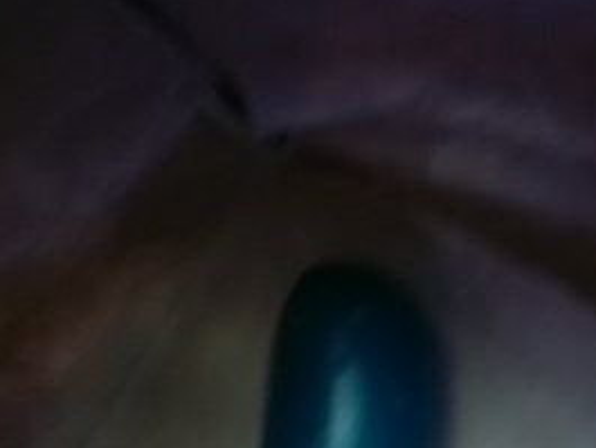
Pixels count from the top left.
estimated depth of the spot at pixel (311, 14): 96 millimeters
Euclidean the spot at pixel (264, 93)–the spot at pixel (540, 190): 42 millimeters
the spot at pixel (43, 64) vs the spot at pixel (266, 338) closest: the spot at pixel (43, 64)
